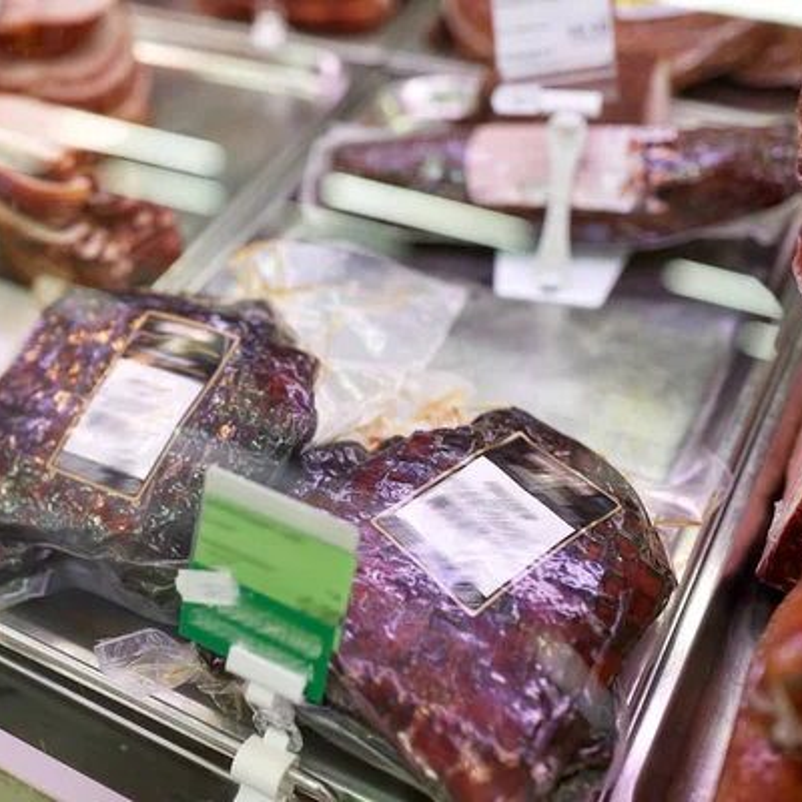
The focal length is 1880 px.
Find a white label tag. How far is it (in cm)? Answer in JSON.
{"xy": [494, 520], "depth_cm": 86.3}
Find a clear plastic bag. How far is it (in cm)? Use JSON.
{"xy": [351, 321], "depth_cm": 109.4}
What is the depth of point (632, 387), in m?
1.050
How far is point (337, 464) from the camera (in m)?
0.927
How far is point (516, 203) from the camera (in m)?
1.125
